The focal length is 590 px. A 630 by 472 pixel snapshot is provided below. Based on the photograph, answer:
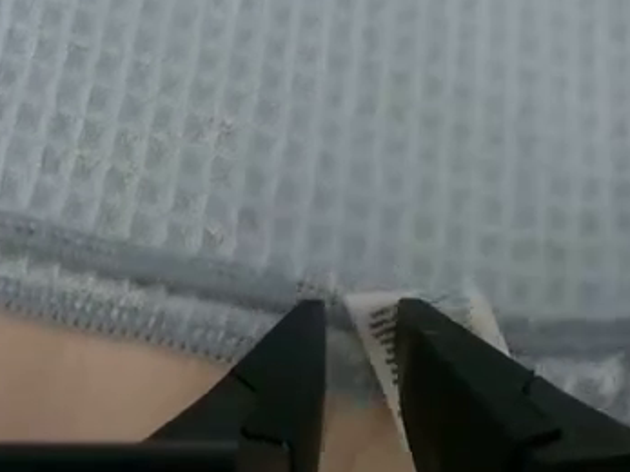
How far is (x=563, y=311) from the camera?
122 mm

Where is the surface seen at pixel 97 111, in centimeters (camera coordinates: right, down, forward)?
(-4.6, -2.6, 12.3)

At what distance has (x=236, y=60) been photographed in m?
0.127

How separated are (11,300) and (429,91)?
98mm

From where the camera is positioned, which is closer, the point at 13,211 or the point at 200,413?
the point at 200,413

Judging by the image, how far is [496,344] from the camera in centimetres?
12.1

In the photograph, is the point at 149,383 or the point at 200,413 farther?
the point at 149,383

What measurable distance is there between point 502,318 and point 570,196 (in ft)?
0.104

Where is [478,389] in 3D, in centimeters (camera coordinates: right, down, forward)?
(2.0, 1.9, 7.1)

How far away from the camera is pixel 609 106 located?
13.5 cm

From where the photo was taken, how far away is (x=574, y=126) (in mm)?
133

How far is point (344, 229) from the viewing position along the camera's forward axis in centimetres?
12.2

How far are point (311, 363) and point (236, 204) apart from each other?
49 mm

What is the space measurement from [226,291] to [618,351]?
0.268 ft

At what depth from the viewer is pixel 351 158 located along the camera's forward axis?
12.6 cm

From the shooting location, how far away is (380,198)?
125 millimetres

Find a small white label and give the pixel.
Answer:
[380,327]
